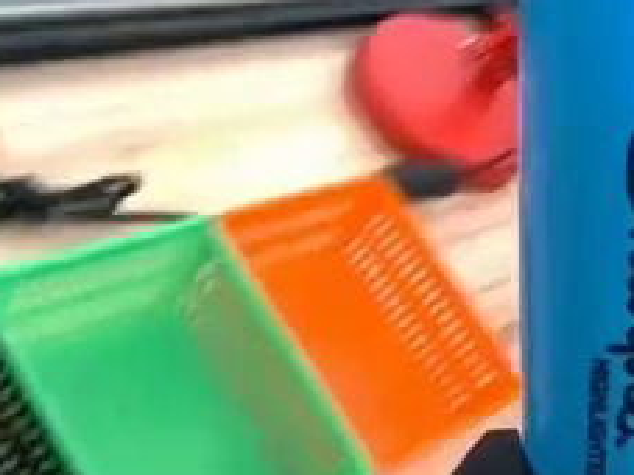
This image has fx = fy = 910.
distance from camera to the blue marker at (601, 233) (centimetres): 8
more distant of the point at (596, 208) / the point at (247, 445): point at (247, 445)
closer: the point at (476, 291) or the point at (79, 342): point at (79, 342)
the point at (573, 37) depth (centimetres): 7
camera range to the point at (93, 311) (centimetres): 45
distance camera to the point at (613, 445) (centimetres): 8
